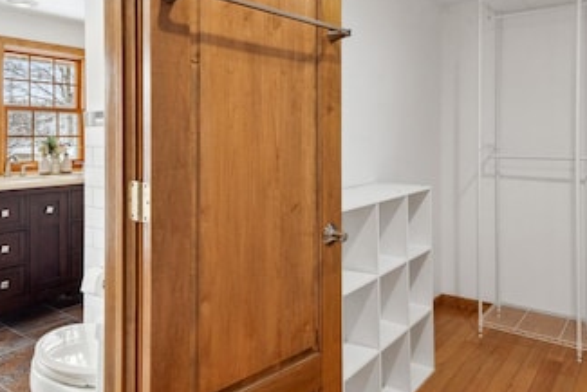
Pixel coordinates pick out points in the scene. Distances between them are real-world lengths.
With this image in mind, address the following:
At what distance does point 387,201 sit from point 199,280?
147 cm

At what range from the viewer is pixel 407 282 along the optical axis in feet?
8.72

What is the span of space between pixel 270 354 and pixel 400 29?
242 cm

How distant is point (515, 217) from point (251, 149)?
2939 mm

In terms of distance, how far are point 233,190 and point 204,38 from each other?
1.39ft

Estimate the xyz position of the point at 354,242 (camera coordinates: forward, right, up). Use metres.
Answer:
(2.42, 0.28, -0.21)

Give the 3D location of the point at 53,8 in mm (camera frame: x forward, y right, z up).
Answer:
(3696, -1923, 1507)

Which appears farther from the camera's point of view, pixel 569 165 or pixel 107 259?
pixel 569 165

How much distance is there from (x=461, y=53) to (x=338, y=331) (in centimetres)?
280

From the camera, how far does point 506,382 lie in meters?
2.85

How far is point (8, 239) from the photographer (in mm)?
3320

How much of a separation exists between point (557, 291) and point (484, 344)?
79 centimetres

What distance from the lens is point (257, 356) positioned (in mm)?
1518

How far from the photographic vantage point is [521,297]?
3.83 m

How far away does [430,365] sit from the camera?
2946mm

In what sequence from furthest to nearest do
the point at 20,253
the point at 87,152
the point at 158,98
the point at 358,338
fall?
the point at 20,253
the point at 358,338
the point at 87,152
the point at 158,98

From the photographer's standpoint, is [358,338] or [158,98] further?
[358,338]

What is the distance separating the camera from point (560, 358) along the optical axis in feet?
10.3

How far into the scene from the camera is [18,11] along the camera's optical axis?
3.72 m

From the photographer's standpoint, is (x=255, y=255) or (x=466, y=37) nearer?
(x=255, y=255)

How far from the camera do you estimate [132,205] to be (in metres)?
1.24

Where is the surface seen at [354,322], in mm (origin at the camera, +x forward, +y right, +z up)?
(2431, 279, -576)

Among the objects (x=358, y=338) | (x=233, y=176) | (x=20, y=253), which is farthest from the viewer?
(x=20, y=253)
